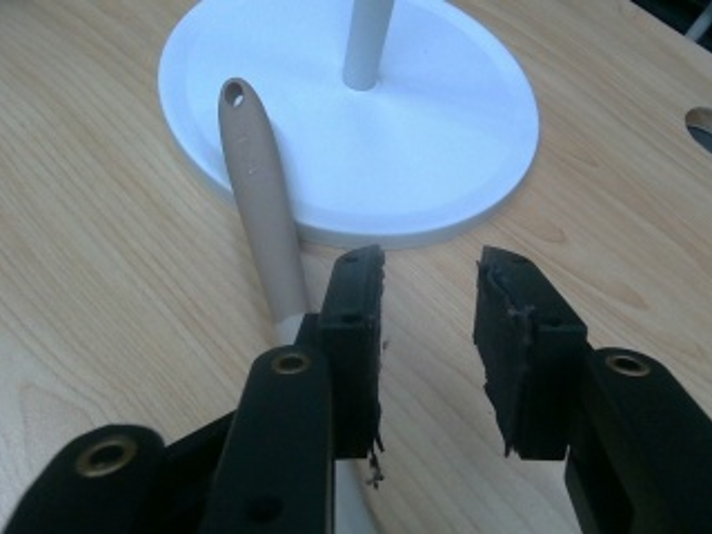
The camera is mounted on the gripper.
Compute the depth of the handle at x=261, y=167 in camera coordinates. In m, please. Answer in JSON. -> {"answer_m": 0.209}
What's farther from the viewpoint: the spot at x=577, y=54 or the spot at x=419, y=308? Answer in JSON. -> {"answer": "spot at x=577, y=54"}
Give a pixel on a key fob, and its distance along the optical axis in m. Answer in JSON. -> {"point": null, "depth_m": null}
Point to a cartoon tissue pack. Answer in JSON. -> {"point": null}
